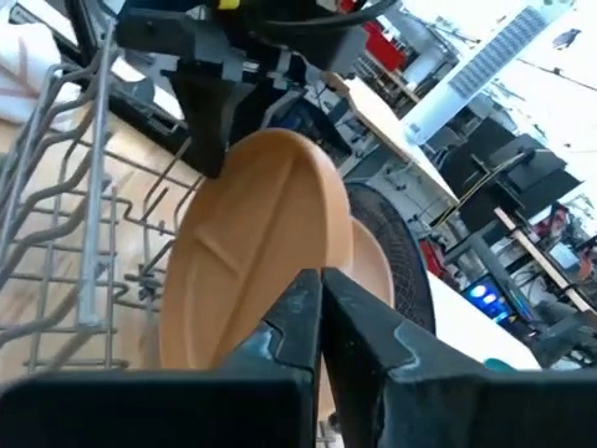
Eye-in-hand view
Relative to the camera, the spot at (546,342) sits at a depth of 290.8cm.
Of the pair the spot at (39,168) and the spot at (100,341), the one farther out is the spot at (39,168).
Of the two, the spot at (479,321) and the spot at (45,210), the farther is the spot at (479,321).
In camera coordinates, the spot at (213,144) has a depth of 28.1cm.
distance from the spot at (45,210) to the spot at (213,144) is roughly 18.1cm
